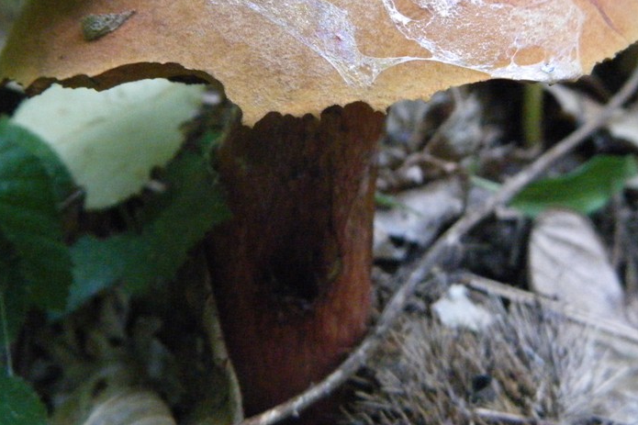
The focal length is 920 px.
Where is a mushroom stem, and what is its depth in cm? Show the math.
Position in the image: (296, 248)
Edge pixels: (272, 405), (326, 109)
Apparent size = sqrt((326 - 272)**2 + (405 - 109)**2) = 301 px
True size ~ 5.6 cm
Distance = focal length * true size / apparent size = 920 * 5.6 / 301 = 17.1 cm
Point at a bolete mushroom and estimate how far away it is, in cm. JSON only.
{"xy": [319, 42], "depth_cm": 13.0}
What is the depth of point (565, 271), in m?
0.21
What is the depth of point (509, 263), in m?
0.21
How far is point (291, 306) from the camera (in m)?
0.17
